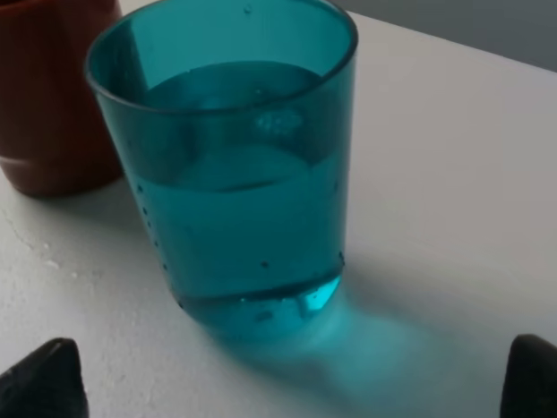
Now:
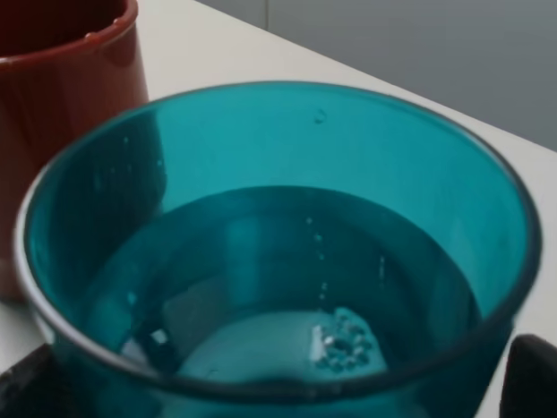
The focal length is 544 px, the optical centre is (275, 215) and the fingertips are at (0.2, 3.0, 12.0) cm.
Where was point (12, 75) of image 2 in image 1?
[25, 12]
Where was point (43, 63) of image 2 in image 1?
[46, 3]
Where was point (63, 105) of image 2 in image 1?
[63, 34]
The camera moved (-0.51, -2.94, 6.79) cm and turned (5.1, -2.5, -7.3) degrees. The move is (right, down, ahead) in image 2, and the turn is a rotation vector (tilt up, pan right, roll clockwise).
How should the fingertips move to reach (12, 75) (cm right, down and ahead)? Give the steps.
Same point in image 1: (25, 12)
Lens distortion: small
Corrected for the turn = (25, 12) rotated by (-5.1, 2.5, 7.3) degrees = (83, 42)
Parallax in x = 83 − 12 = 71 px
Pixels from centre = 83 − 275 = -192 px
Depth = (focal length × move right − pixels from centre × move ahead) ÷ parallax = (544 × (-0.51) − (-192) × 6.79) ÷ 71 = (-277.44 − (-1303.68)) ÷ 71 = 1026.24 ÷ 71 = 14.5 cm
Right of the camera = (x − centre x) × depth ÷ focal length = (12 − 275) × 14.5 ÷ 544 = -7.0 cm
Down from the camera = (y − centre y) × depth ÷ focal length = (75 − 215) × 14.5 ÷ 544 = -3.7 cm
Offset = (right, down, depth) − fingertips = (-7.0, -3.7, 14.5) − (0.2, 3.0, 12.0) = (-7.2, -6.7, 2.5) cm
Between the fingers? no
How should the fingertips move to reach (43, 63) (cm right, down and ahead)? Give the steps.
Same point in image 1: (46, 3)
Lens distortion: small
Corrected for the turn = (46, 3) rotated by (-5.1, 2.5, 7.3) degrees = (104, 36)
Parallax in x = 104 − 43 = 61 px
Pixels from centre = 104 − 275 = -171 px
Depth = (focal length × move right − pixels from centre × move ahead) ÷ parallax = (544 × (-0.51) − (-171) × 6.79) ÷ 61 = (-277.44 − (-1161.09)) ÷ 61 = 883.65 ÷ 61 = 14.5 cm
Right of the camera = (x − centre x) × depth ÷ focal length = (43 − 275) × 14.5 ÷ 544 = -6.2 cm
Down from the camera = (y − centre y) × depth ÷ focal length = (63 − 215) × 14.5 ÷ 544 = -4.1 cm
Offset = (right, down, depth) − fingertips = (-6.2, -4.1, 14.5) − (0.2, 3.0, 12.0) = (-6.4, -7.1, 2.5) cm
Between the fingers? no
